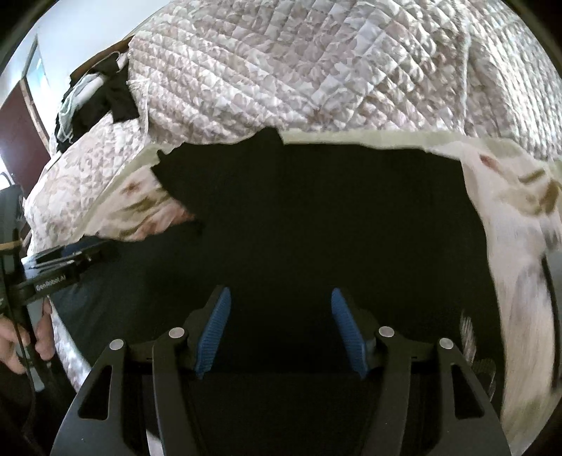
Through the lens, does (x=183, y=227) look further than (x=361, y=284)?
Yes

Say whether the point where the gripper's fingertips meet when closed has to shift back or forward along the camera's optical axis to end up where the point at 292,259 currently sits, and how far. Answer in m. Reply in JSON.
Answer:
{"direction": "forward", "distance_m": 0.052}

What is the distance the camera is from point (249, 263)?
0.189 meters

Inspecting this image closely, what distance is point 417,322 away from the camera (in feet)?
0.389

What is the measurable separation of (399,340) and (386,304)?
7.3 centimetres

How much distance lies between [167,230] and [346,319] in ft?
0.775

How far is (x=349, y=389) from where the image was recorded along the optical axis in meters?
0.108

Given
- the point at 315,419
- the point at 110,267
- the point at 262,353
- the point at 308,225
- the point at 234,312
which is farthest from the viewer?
the point at 110,267

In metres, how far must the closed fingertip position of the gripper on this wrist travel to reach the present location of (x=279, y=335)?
0.037

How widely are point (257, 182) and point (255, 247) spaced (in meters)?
0.105

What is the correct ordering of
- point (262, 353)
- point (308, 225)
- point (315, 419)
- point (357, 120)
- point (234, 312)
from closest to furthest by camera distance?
point (315, 419) < point (262, 353) < point (234, 312) < point (308, 225) < point (357, 120)

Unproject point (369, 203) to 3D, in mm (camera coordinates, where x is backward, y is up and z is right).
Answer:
(-204, 32, 91)

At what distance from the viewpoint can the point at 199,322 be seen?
3.37 inches

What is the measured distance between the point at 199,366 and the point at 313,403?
0.090m

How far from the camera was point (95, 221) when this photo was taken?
32.8cm

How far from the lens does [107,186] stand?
40.0cm

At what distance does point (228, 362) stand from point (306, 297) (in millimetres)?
77

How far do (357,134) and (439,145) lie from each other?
0.487ft

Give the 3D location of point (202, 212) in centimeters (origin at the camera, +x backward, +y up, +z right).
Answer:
(-25.5, 2.8, -9.5)

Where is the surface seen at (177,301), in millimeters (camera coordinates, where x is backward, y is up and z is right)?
(-179, -61, -95)

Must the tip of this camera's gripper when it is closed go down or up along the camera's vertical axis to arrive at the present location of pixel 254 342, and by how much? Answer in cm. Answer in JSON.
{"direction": "down", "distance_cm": 4.1}

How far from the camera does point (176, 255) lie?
0.216 meters

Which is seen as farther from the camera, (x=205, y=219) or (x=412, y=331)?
(x=205, y=219)

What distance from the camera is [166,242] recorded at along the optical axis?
0.233 metres

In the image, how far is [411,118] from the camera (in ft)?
1.064

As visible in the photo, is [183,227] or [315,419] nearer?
[315,419]

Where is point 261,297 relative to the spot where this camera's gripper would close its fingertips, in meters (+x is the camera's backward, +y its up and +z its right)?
(-0.035, -0.012, -0.015)
